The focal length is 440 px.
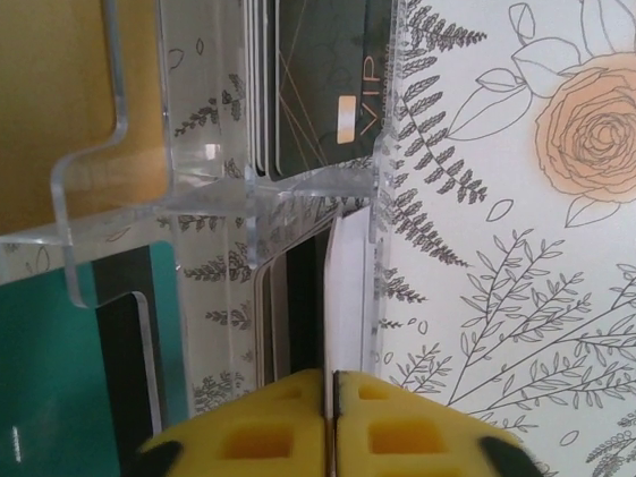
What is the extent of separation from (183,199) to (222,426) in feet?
0.156

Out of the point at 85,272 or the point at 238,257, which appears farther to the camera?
the point at 238,257

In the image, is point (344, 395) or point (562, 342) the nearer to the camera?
point (344, 395)

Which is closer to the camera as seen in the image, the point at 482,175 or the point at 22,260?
the point at 22,260

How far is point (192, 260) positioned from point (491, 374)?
11.1 cm

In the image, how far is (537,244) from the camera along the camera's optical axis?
0.447ft

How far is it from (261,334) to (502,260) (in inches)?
3.36

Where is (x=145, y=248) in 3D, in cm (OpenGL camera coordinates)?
(-3.6, -0.2, -9.2)

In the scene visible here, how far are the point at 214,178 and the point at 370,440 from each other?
9.9 cm

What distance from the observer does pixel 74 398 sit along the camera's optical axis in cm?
8.5

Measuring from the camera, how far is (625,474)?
0.521 ft

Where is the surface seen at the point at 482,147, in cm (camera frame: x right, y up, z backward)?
(4.9, 2.7, -12.9)

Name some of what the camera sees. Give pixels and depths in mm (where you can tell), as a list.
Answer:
- teal-green card (24, 389): 77 mm
- tan card (24, 71): 66 mm
- dark VIP card (330, 71): 92 mm
- clear acrylic rack (218, 201)
- thin white credit card (344, 287)

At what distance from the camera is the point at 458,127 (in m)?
0.128

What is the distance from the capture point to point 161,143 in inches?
3.49

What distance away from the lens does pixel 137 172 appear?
85mm

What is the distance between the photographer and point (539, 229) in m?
0.135

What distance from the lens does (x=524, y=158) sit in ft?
0.422
